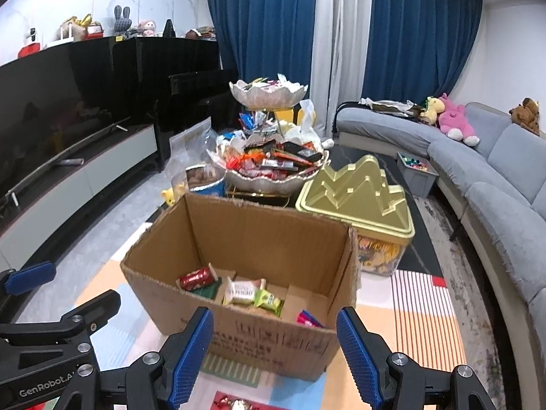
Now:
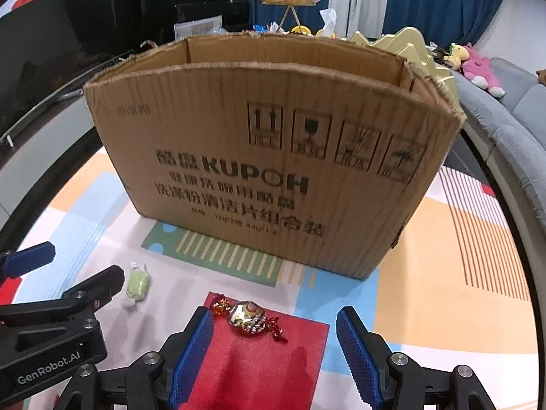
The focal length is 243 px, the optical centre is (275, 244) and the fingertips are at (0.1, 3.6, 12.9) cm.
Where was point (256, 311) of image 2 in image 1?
[246, 404]
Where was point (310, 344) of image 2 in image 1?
out of view
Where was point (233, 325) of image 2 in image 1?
out of view
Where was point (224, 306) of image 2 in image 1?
[227, 401]
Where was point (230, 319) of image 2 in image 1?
[231, 408]
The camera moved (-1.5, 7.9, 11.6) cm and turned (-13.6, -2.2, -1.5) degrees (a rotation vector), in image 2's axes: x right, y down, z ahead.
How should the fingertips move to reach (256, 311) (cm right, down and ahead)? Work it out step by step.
Same point in image 1: (246, 404)
Lens distortion: too large to triangulate
Estimated depth ≈ 16.1 cm
Right of the camera = (x - centre x) * depth / focal length = (256 - 275) * 16.1 / 243 = -1.3 cm
Down from the camera = (y - centre y) * depth / focal length = (311 - 244) * 16.1 / 243 = 4.4 cm
Offset = (right, down, depth) - fingertips = (-1.3, 4.4, 16.1) - (0.1, 3.6, 12.9) = (-1.4, 0.8, 3.2) cm
Between the fingers? no
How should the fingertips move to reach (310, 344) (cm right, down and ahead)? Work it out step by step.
Same point in image 1: out of view, so can't triangulate
Estimated depth ≈ 16.2 cm
Right of the camera ≈ 2.5 cm
Down from the camera ≈ 7.1 cm
Offset = (right, down, depth) - fingertips = (2.5, 7.1, 16.2) - (0.1, 3.6, 12.9) = (2.4, 3.5, 3.3) cm
Between the fingers? no
